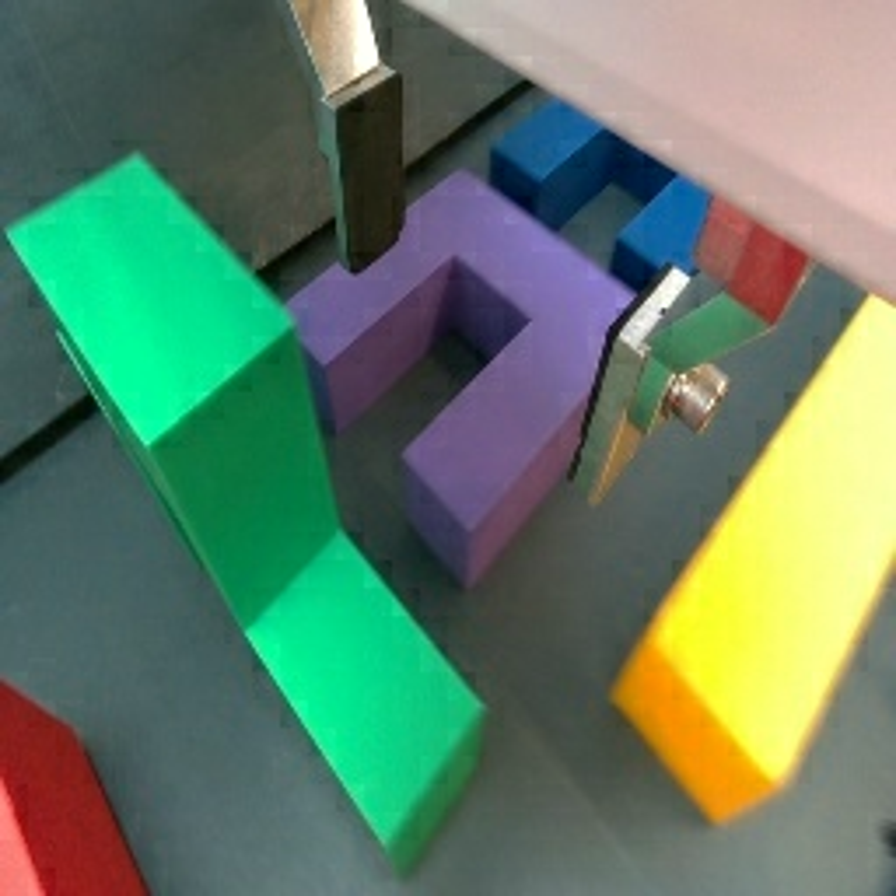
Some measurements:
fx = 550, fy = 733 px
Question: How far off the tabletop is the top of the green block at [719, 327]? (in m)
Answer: 0.101 m

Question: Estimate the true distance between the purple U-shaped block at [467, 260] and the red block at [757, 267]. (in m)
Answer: 0.134 m

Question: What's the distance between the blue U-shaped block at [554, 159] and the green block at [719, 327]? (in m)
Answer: 0.165 m

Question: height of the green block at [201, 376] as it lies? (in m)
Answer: 0.099 m

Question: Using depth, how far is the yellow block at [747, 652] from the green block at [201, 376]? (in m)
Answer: 0.133 m

